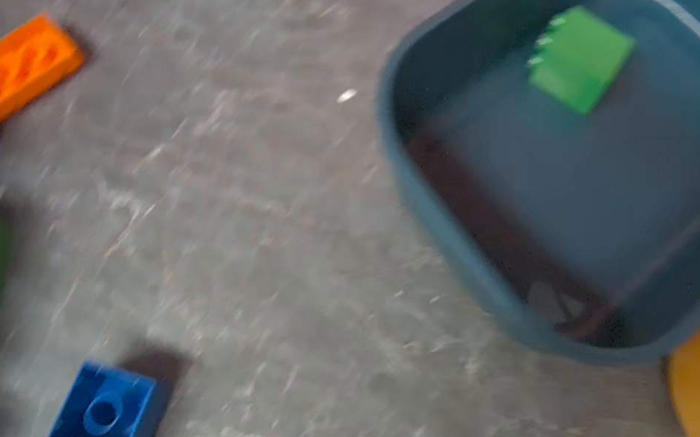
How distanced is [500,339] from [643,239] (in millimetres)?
94

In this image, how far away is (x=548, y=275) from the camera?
24.5 centimetres

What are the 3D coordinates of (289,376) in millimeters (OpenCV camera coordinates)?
(-27, 69, 240)

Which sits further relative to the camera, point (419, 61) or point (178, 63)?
point (178, 63)

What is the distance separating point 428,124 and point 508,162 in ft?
0.158

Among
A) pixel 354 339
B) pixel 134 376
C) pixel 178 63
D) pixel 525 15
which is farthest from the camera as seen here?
pixel 178 63

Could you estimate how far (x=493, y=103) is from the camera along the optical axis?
279 mm

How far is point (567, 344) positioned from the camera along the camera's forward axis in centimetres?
17.2

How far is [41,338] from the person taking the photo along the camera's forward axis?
0.827 ft

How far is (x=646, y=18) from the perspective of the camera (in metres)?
0.294

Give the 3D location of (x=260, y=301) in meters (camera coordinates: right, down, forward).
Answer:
(-0.042, 0.038, 0.252)

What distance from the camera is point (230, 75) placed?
298 mm

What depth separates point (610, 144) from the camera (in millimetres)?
268

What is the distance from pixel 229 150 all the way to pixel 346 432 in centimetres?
15.0

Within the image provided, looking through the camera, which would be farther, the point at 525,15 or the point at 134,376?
the point at 525,15

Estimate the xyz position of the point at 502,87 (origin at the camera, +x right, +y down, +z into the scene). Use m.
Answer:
(0.090, -0.072, 0.282)

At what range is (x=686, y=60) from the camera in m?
0.283

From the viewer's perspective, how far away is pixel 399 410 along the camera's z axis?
0.231 meters

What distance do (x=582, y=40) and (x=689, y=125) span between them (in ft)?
0.274

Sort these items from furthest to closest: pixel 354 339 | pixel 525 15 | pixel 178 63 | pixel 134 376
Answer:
pixel 178 63, pixel 525 15, pixel 354 339, pixel 134 376

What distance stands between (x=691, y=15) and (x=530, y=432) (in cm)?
25.6

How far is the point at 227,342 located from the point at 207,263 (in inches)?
1.52

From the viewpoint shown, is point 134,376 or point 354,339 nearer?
point 134,376
